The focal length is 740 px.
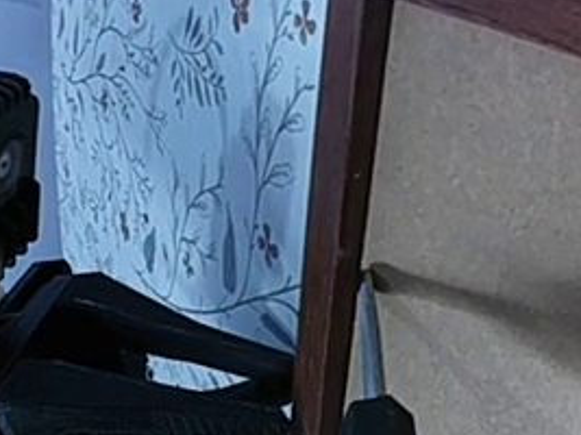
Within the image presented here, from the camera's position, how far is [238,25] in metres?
0.241

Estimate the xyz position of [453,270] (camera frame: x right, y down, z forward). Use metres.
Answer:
(0.032, 0.011, 0.144)

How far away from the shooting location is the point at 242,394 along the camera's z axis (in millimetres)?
224

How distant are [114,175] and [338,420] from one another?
0.877 ft

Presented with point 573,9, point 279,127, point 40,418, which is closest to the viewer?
point 573,9

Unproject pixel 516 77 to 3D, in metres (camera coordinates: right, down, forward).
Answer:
(0.038, -0.024, 0.121)

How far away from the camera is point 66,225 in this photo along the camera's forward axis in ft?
1.987

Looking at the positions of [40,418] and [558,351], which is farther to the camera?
[40,418]

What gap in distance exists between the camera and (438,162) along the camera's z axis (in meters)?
0.143

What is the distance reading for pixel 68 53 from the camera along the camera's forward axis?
518 millimetres

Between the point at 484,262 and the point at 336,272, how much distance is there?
4.8cm

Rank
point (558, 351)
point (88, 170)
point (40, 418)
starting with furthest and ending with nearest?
point (88, 170), point (40, 418), point (558, 351)

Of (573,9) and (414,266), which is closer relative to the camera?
(573,9)

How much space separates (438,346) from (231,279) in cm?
13.4

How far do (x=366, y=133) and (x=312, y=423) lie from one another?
83mm

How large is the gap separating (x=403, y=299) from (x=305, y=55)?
7.8 centimetres

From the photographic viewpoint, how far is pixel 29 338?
213 mm

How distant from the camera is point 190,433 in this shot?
196 mm

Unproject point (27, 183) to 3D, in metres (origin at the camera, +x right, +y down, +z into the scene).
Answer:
(-0.076, -0.010, 0.204)

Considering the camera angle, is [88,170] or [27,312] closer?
[27,312]

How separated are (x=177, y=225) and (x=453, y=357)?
0.649 feet

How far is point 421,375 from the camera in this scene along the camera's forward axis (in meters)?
0.158

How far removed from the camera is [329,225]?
6.80 inches
